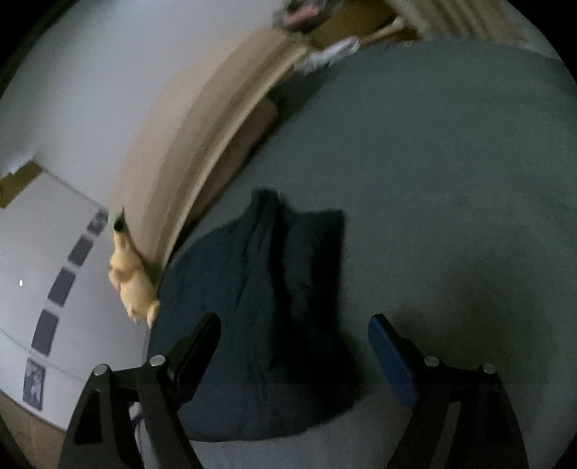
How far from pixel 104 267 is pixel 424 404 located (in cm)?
211.9

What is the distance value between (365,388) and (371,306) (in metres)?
0.055

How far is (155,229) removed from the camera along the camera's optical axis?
2.204ft

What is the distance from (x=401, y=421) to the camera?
8.7 centimetres

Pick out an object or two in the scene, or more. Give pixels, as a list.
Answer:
- garment [260, 307]

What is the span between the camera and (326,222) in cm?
20.0

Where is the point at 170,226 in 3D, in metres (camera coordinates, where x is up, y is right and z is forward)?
(0.091, -0.418, 0.690)

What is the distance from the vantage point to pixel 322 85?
1.579ft

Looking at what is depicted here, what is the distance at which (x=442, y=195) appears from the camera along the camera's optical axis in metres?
0.130

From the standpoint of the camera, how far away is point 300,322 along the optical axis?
15.4cm

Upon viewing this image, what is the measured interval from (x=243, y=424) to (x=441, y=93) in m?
0.386

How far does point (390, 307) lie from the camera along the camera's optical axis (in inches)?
5.06

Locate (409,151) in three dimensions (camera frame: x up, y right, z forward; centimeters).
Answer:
(9.5, 11.1, 17.2)

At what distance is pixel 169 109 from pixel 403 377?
0.755m

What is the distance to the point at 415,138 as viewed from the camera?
0.172 meters

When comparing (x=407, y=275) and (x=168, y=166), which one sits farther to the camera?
(x=168, y=166)

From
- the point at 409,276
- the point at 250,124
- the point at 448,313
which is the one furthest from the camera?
the point at 250,124

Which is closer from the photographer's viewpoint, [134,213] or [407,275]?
[407,275]
